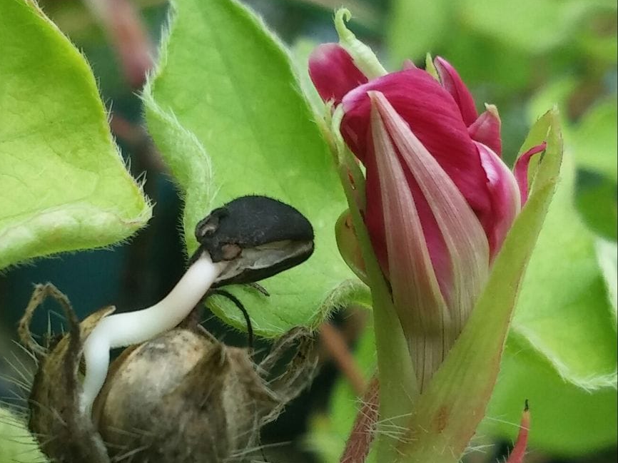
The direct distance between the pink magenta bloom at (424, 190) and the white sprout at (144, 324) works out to 0.7 inches.
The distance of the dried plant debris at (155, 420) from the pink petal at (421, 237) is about 0.8 inches.
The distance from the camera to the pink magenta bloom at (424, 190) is 3.0 inches.
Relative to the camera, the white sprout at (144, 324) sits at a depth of 2.9 inches.
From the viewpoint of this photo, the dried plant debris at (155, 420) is 2.7 inches away.
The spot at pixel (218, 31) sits 3.7 inches from the camera.
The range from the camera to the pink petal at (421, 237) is 3.0 inches.
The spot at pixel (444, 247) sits 3.0 inches from the camera.
